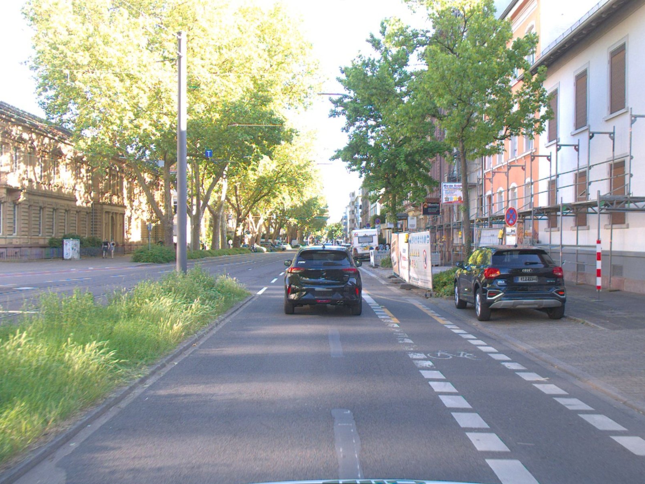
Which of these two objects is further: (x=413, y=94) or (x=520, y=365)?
(x=413, y=94)

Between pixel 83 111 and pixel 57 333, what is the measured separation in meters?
40.6

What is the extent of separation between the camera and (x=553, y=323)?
12.8m

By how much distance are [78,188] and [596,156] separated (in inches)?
2115

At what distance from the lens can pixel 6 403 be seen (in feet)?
17.4

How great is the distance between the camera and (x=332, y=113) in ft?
133

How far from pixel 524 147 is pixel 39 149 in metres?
41.9

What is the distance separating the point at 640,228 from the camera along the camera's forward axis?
58.5 feet

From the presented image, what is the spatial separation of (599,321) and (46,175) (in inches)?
2090

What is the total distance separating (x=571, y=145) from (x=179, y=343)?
1645 cm

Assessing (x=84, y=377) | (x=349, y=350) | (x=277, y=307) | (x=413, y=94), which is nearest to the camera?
(x=84, y=377)

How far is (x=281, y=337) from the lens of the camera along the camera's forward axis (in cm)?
1057

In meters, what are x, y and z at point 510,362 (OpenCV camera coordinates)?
(2.54, 1.55, 8.73)

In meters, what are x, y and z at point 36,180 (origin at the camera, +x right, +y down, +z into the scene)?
(-23.66, -4.90, 54.53)

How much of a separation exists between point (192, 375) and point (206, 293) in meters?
7.01

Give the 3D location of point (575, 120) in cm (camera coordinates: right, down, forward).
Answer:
(889, -407, 2261)

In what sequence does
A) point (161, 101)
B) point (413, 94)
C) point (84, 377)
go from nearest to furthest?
point (84, 377) < point (413, 94) < point (161, 101)

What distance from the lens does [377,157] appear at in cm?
3801

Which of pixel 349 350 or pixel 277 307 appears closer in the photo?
pixel 349 350

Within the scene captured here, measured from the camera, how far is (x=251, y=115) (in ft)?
163

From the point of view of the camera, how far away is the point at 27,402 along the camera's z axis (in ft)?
17.0

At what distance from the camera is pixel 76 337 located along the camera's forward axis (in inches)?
303
